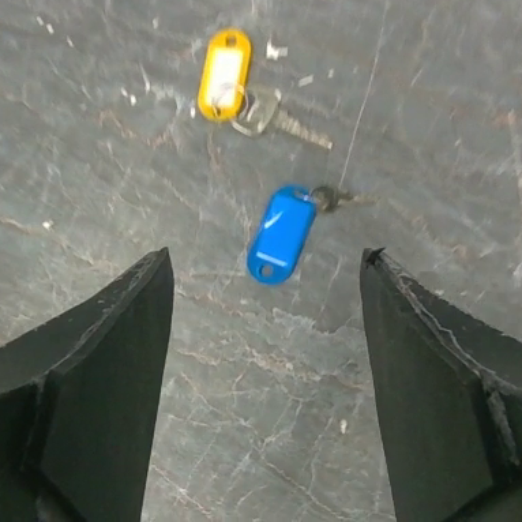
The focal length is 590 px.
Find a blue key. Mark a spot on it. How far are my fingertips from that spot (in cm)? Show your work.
Where the fingertips would meet: pixel (266, 263), depth ≈ 15.0 cm
Blue key: pixel (281, 236), depth ≈ 27.7 cm
Ahead = object depth - fingertip depth = 27.7 - 15.0 = 12.7 cm
Right of the fingertips ≈ 0.6 cm
Down from the fingertips ≈ 0.2 cm
Total distance = √(ahead² + right² + down²) = √(12.7² + 0.6² + 0.2²) = 12.7 cm
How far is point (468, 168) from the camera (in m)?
0.286
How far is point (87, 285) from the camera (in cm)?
27.9
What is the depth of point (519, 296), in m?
0.273
